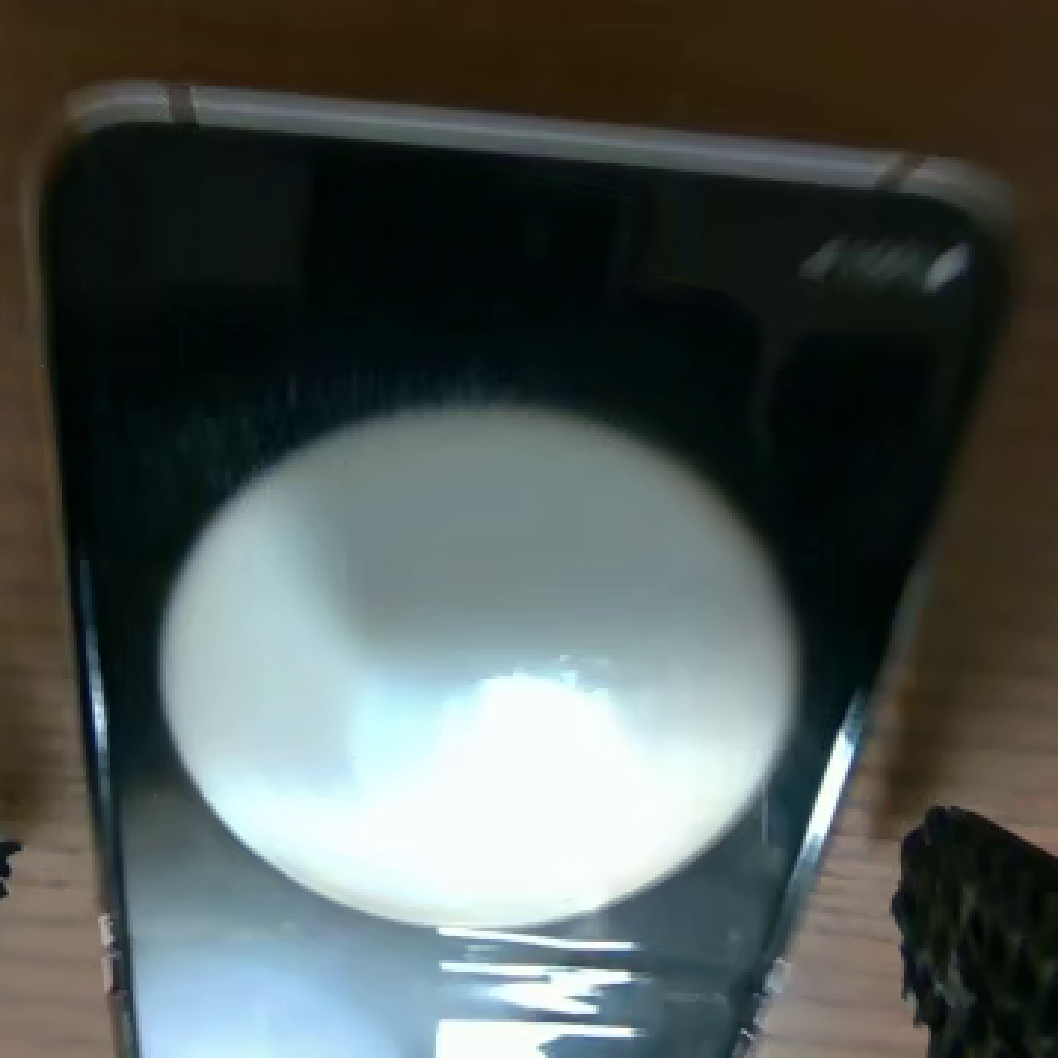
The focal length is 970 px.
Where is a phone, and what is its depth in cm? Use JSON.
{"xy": [333, 268], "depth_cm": 7.1}
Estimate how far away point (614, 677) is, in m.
0.083
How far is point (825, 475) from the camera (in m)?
0.079
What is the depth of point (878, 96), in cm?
7.0
